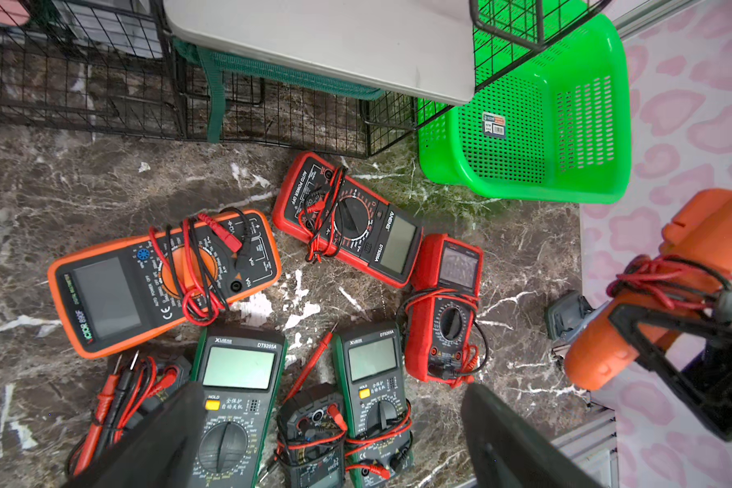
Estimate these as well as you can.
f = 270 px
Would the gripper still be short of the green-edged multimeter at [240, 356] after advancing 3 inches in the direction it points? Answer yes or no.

yes

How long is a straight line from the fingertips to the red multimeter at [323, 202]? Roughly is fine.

Close to 8 inches.

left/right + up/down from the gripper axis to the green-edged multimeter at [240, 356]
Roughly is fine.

Shift 4 inches to the left and 5 inches down.

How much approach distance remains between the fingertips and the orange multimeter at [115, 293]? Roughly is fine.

About 5 inches.

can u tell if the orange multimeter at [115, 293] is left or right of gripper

left

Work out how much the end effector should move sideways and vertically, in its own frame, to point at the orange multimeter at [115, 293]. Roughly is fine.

In the gripper frame, pointing the fingers straight at the orange multimeter at [115, 293] calls for a shift of 7 inches to the left and 2 inches down.

